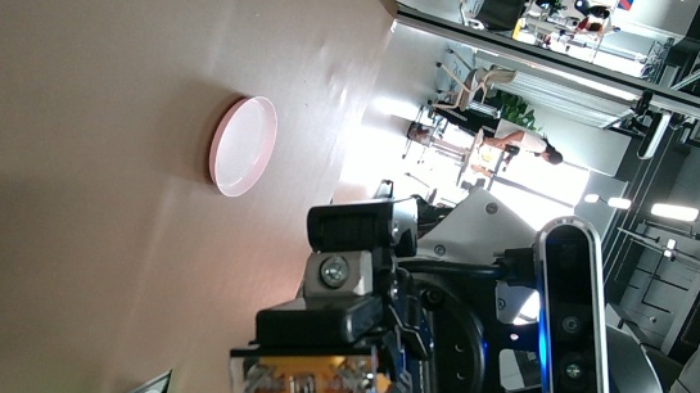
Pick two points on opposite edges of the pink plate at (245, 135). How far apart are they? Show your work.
Actual size ≈ 18.0 cm
Opposite edges: (226, 194), (258, 97)
Size in pixels = √((258 - 226)² + (194 - 97)²) = 102 px
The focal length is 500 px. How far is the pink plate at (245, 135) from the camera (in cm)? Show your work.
Depth = focal length × actual size / size in pixels = 500 × 18.0 / 102 = 88.2 cm
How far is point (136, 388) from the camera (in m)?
0.868
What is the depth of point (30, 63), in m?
0.465
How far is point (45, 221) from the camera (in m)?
0.549
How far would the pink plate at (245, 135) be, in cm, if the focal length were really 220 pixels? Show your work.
Depth = focal length × actual size / size in pixels = 220 × 18.0 / 102 = 38.8 cm
